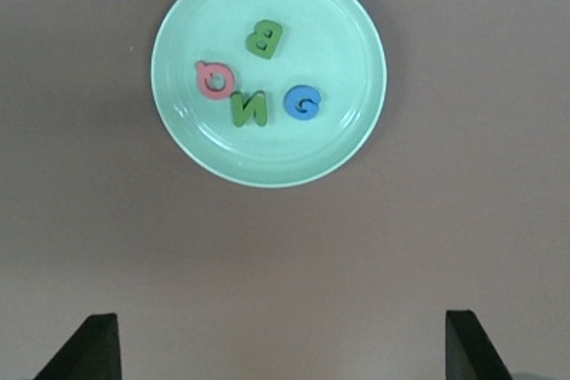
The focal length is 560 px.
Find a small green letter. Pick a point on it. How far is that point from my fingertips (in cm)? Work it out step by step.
Where the fingertips would meet: at (282, 322), depth: about 16.4 cm
Small green letter: at (263, 40), depth: about 47.2 cm
Forward = object depth - fingertip depth = 47.2 - 16.4 = 30.8 cm
Right of the fingertips: about -3.7 cm
Down from the fingertips: about -12.8 cm
Distance = sqrt(forward^2 + right^2 + down^2) = sqrt(30.8^2 + (-3.7)^2 + (-12.8)^2) = 33.6 cm
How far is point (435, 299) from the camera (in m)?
0.57
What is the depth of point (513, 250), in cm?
55.3
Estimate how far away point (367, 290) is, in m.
0.57
